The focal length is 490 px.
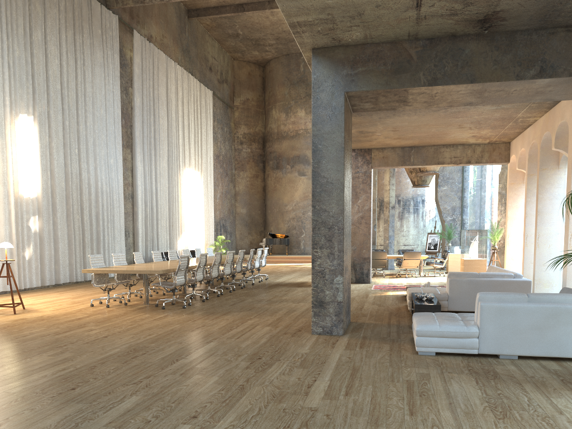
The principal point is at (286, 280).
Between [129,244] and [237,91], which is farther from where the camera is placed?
[237,91]

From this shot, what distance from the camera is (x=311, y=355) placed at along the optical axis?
5.63 meters

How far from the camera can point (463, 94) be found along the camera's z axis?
21.7 ft

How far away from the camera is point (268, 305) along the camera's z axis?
9.82m

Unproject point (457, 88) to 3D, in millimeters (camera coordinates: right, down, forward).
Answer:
(2219, -2485, 6342)

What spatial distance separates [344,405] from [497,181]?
37.9m

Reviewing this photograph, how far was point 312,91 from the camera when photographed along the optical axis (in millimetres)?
6572

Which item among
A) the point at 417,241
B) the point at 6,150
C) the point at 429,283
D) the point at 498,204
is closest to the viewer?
the point at 429,283

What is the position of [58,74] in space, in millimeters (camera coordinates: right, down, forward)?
(-6255, -5670, 13490)

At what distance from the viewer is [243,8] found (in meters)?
21.5

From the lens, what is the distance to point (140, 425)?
3559 mm

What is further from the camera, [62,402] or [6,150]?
[6,150]

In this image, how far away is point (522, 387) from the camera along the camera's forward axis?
14.5ft

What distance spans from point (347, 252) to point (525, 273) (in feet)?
21.4

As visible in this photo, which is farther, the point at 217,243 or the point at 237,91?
the point at 237,91

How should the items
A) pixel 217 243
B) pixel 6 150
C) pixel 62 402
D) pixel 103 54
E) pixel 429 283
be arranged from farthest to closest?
pixel 217 243 → pixel 103 54 → pixel 6 150 → pixel 429 283 → pixel 62 402

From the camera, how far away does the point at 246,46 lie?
2637 cm

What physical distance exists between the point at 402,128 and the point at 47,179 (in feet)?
30.4

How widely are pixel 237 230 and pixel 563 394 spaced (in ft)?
84.9

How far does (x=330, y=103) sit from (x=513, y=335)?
12.2ft

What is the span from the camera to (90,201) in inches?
589

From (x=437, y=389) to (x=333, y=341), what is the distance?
214cm

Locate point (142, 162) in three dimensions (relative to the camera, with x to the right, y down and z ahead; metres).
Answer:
(-5.26, -4.32, 17.96)
